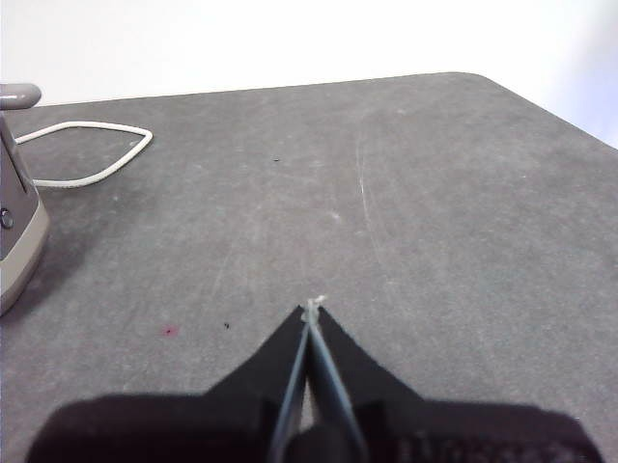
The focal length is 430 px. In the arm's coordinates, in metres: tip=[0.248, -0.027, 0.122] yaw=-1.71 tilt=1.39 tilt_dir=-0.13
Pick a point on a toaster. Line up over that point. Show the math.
Toaster: at (18, 217)
Going straight down, the gripper lands: below the image
Gap right in the image ≈ -0.205 m
Gap up in the image ≈ 0.159 m
Image right, in the arm's axes = (cos(yaw), sin(yaw)) = (cos(-1.71), sin(-1.71)) = (-0.139, -0.990)
Image up, in the arm's axes = (-sin(yaw), cos(yaw)) = (0.990, -0.139)
Move = gap right × image right + gap up × image up = -0.205 × (-0.139, -0.990) + 0.159 × (0.990, -0.139) = (0.186, 0.181) m
New position = tip + move = (0.248, -0.027) + (0.186, 0.181) = (0.434, 0.154) m
Distance to move = √(0.186² + 0.181²) = 0.260 m
Already lined up (within 0.02 m)? 0.260 ≥ 0.02, so no
